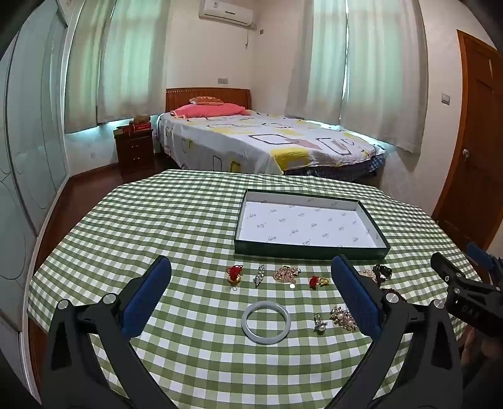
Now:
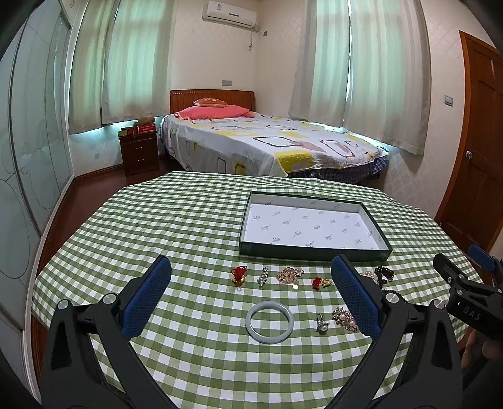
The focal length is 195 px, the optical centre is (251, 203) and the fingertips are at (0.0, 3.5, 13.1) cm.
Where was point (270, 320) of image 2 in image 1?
[266, 320]
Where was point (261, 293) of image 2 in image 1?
[257, 292]
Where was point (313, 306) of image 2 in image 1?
[310, 306]
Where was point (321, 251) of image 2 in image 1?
[318, 250]
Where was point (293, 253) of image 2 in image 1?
[290, 252]
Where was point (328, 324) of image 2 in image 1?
[326, 324]
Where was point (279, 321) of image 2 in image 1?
[276, 321]
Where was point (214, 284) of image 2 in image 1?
[210, 283]
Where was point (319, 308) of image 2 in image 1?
[316, 308]
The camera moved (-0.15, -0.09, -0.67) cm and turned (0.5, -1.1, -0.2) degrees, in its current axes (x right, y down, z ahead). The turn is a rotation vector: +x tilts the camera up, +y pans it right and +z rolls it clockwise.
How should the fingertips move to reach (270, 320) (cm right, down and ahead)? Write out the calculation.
In image 1: (266, 320)
Lens distortion: too large to triangulate
Depth ≈ 24.8 cm
Right of the camera ≈ 2.7 cm
Down from the camera ≈ 17.2 cm
Offset = (right, down, depth) - fingertips = (2.7, 17.2, 24.8) - (0.0, 3.5, 13.1) = (2.7, 13.7, 11.7) cm
If I closed now, would that point be between the fingertips? no
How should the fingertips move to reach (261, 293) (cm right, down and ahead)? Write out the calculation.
In image 1: (257, 292)
Lens distortion: small
Corrected for the turn = (257, 292) rotated by (-0.5, 1.1, 0.2) degrees = (260, 294)
Parallax in x = 260 - 261 = -1 px, too small to triangulate
Depth ≈ 29.2 cm
Right of the camera ≈ 1.6 cm
Down from the camera ≈ 14.6 cm
Offset = (right, down, depth) - fingertips = (1.6, 14.6, 29.2) - (0.0, 3.5, 13.1) = (1.6, 11.1, 16.1) cm
If I closed now, would that point be between the fingertips? no
